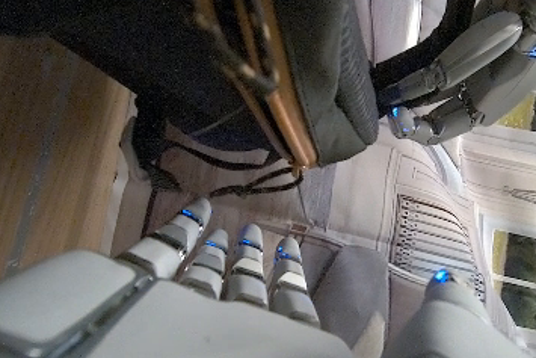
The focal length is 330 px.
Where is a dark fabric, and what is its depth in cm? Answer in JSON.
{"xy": [352, 295], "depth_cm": 48.7}
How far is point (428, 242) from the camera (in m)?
0.517
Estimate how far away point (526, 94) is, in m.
0.292
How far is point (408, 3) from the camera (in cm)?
64.3
